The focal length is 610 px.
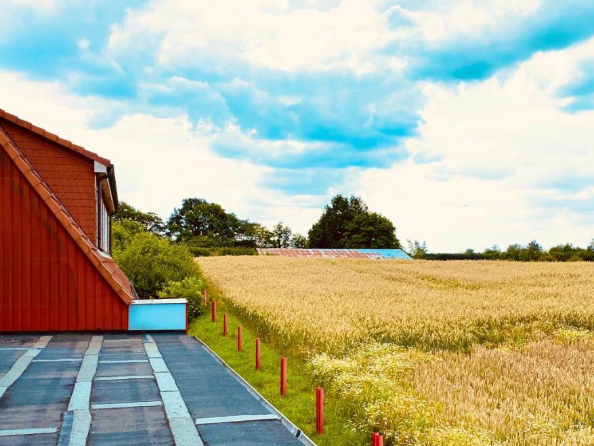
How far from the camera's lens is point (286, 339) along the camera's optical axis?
15580mm

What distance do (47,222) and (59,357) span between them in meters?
5.11

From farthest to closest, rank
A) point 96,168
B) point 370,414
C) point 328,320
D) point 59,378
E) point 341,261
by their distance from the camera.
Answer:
point 341,261 > point 96,168 > point 328,320 > point 59,378 > point 370,414

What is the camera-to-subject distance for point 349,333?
1507 cm

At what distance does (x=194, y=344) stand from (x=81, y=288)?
400 centimetres

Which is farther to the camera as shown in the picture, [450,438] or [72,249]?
[72,249]

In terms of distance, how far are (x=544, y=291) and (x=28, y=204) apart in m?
20.1

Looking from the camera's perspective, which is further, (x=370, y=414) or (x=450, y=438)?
(x=370, y=414)

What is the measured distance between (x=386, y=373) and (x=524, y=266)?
120ft

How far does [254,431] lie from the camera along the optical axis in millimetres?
9455

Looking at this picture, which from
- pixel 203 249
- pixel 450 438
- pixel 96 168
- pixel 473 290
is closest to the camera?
pixel 450 438

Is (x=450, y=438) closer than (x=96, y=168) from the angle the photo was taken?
Yes

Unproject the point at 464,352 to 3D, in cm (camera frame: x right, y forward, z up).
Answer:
(424, 1541, -326)

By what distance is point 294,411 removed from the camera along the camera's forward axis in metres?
10.5

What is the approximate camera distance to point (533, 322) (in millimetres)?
18057

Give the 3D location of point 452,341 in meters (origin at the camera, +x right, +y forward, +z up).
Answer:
(4.05, 15.83, -3.09)

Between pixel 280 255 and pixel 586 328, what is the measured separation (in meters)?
56.8

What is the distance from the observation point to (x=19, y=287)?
18.5 meters

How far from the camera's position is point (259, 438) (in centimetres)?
915

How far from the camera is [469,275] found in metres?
36.7

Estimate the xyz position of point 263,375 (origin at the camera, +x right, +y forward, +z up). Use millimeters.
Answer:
(-703, 13197, -3232)

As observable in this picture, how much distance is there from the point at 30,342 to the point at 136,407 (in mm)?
7864

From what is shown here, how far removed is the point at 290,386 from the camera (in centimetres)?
1217
